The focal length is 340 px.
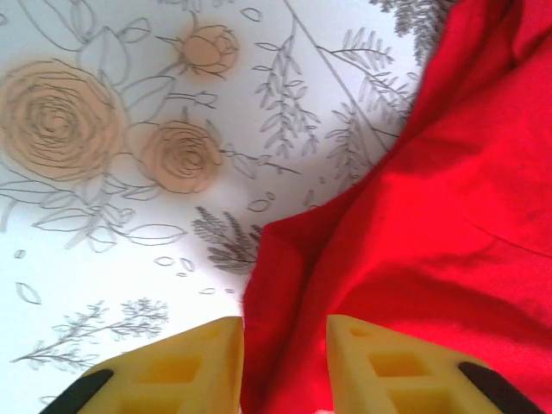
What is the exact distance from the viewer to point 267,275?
137mm

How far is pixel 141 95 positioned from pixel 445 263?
15.3 cm

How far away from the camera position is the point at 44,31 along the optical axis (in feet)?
0.345

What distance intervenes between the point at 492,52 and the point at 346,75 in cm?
6.4

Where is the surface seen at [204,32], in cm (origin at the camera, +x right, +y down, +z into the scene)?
(-2.6, -6.2, 11.7)

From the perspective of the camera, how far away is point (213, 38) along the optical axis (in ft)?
0.389

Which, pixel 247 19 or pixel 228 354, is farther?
pixel 247 19

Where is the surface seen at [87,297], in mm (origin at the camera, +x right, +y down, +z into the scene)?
(-71, 33, 124)

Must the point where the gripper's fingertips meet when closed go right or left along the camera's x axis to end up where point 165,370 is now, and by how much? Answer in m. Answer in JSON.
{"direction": "left", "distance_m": 0.026}

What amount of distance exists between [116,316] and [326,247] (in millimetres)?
86

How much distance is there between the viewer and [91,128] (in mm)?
114

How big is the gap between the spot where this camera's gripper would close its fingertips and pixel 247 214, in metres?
0.054

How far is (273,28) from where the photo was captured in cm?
12.3

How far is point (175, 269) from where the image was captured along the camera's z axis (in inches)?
5.16

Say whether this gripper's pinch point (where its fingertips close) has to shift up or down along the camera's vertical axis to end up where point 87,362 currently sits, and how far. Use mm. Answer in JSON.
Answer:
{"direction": "down", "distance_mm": 26}

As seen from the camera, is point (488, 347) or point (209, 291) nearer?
point (209, 291)

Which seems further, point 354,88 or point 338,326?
point 354,88

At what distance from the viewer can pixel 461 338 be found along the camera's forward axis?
0.166 metres

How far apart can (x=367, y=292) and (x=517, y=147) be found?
0.308 feet

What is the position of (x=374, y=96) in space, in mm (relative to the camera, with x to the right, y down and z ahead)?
(40, -46, 139)

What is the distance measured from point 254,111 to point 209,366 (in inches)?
3.61

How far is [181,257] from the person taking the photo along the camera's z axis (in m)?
0.131

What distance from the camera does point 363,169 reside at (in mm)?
145

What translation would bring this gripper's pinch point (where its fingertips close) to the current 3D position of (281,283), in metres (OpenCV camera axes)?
(-0.001, -0.004, 0.042)

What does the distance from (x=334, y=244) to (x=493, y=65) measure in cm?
10.1

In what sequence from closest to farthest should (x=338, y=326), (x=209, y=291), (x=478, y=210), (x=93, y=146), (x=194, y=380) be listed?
(x=194, y=380) < (x=338, y=326) < (x=93, y=146) < (x=209, y=291) < (x=478, y=210)

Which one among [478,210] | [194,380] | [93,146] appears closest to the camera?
[194,380]
